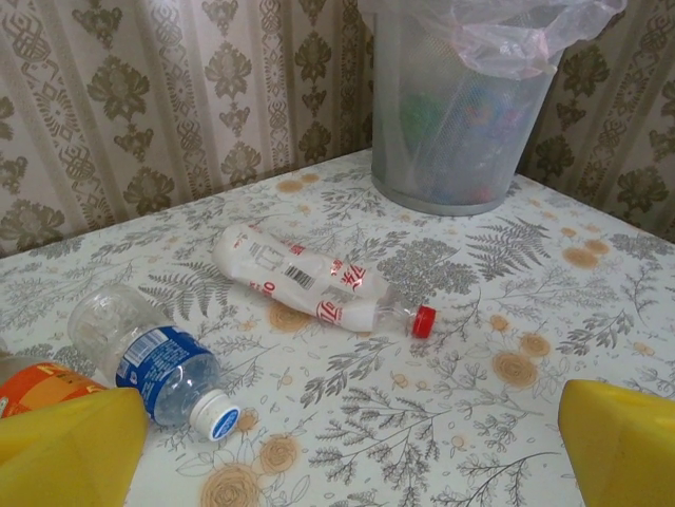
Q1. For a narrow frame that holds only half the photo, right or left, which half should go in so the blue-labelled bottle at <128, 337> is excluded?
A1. Right

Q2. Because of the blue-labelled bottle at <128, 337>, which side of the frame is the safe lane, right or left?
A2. Right

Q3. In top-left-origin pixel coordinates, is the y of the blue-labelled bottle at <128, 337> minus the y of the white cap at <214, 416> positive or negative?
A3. Negative

